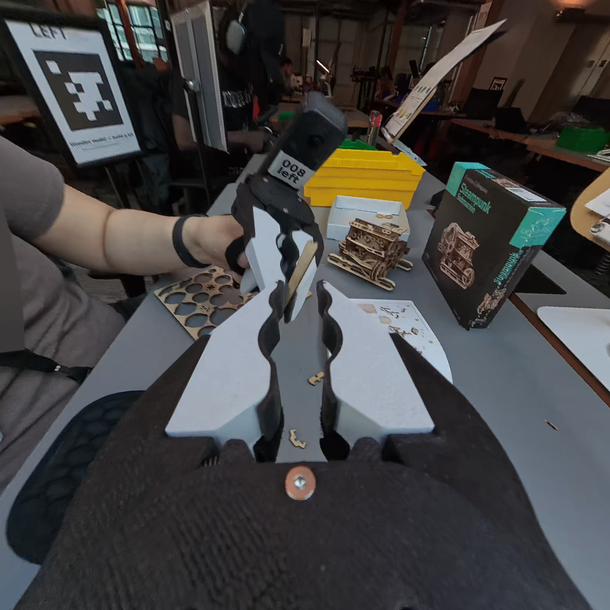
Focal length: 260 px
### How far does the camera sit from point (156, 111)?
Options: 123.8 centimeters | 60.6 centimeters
123.8 centimeters

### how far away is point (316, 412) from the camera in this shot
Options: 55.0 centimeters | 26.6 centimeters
26.6 centimeters

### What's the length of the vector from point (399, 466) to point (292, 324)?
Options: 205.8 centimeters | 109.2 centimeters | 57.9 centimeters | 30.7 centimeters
30.7 centimeters

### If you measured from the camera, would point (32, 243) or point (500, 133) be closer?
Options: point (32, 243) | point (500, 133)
point (32, 243)

